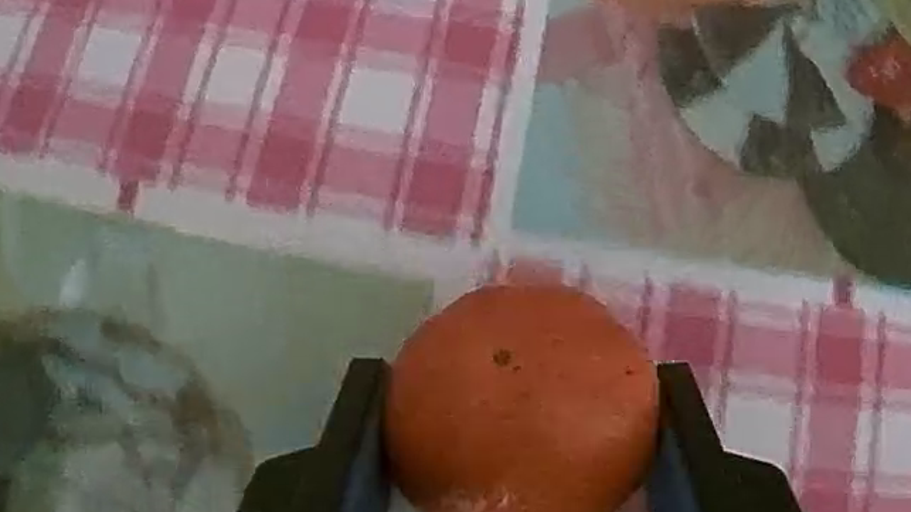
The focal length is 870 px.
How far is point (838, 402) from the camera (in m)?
0.13
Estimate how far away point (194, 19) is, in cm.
15.4
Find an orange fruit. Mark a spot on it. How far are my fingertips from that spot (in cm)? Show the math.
Where the fingertips would meet: pixel (506, 381), depth ≈ 13.1 cm
Orange fruit: pixel (520, 409), depth ≈ 9.3 cm
Forward = object depth - fingertip depth = 9.3 - 13.1 = -3.8 cm
Right of the fingertips ≈ 0.2 cm
Down from the fingertips ≈ -0.7 cm
Distance = √(forward² + right² + down²) = √((-3.8)² + 0.2² + (-0.7)²) = 3.9 cm
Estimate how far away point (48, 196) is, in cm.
13.8
